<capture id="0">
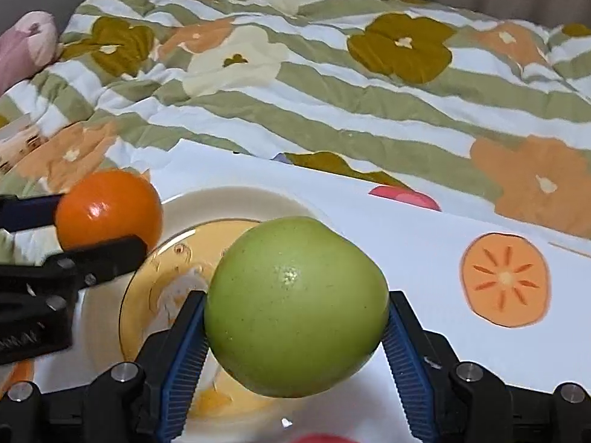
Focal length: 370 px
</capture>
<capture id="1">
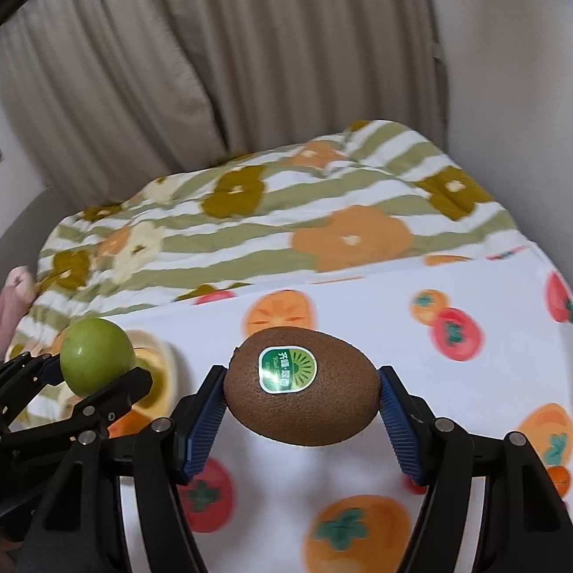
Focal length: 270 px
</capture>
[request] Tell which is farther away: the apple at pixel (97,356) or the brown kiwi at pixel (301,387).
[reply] the apple
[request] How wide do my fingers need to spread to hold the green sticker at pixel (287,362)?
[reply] about 2.1 centimeters
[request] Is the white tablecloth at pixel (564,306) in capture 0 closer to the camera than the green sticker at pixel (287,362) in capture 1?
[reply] no
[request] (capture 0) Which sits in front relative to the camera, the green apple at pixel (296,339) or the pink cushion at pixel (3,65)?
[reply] the green apple
